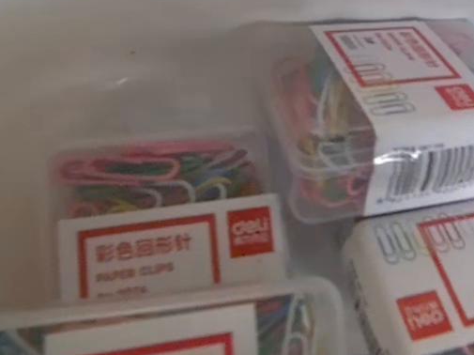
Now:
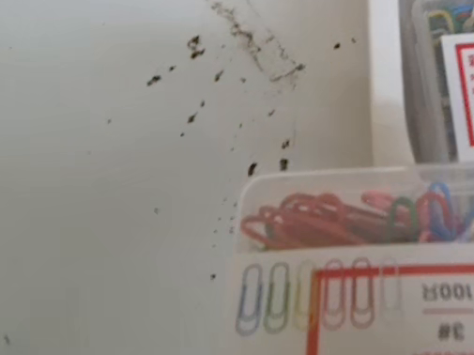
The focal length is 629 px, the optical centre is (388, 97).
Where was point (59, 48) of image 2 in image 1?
out of view
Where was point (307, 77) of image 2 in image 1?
out of view
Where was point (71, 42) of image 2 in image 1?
out of view
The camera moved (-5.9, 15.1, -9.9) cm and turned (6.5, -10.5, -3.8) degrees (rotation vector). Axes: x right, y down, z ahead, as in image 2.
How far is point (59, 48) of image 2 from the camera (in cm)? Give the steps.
Match in image 1: out of view, so can't triangulate
Estimated depth ≈ 20.6 cm
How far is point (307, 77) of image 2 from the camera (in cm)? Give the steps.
Match in image 1: out of view, so can't triangulate
Estimated depth ≈ 22.2 cm
